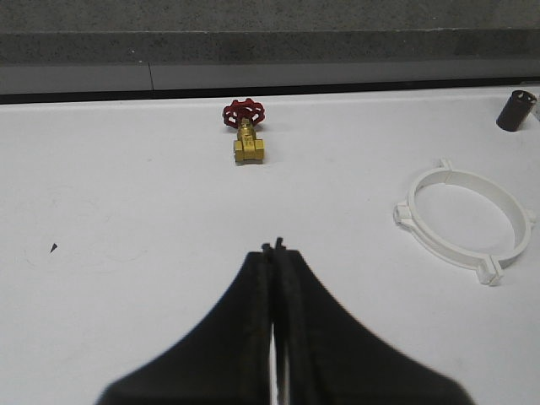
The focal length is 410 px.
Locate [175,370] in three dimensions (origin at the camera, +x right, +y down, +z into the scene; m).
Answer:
(-0.014, 0.028, 0.063)

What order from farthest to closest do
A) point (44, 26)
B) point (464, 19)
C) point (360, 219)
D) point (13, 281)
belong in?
point (464, 19) > point (44, 26) > point (360, 219) > point (13, 281)

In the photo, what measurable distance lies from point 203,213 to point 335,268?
0.146 meters

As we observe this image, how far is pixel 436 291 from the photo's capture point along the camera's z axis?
38.5cm

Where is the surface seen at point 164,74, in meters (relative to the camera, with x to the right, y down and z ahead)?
(-0.137, -0.142, 0.540)

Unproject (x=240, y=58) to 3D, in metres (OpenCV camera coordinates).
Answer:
(-0.040, -0.162, 0.536)

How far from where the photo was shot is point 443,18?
1.780 feet

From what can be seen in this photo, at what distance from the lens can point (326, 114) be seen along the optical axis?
55.9 centimetres

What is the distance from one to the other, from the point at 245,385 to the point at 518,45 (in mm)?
667

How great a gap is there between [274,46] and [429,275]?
32.8 cm

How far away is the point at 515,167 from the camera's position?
505 millimetres

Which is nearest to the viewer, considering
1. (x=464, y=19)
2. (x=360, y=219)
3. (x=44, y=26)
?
(x=360, y=219)

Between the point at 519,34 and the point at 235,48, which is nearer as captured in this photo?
the point at 235,48

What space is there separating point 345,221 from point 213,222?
13.9 cm

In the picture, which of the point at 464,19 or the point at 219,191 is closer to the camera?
the point at 219,191

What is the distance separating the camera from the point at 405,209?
435 millimetres

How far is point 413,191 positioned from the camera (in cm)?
44.7

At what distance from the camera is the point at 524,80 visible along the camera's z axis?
63.8 centimetres

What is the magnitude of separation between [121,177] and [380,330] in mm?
308

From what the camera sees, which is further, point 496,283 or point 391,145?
point 391,145

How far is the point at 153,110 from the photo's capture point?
54.1 centimetres

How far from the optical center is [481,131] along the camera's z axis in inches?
21.68

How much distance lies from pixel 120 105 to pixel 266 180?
22.8cm
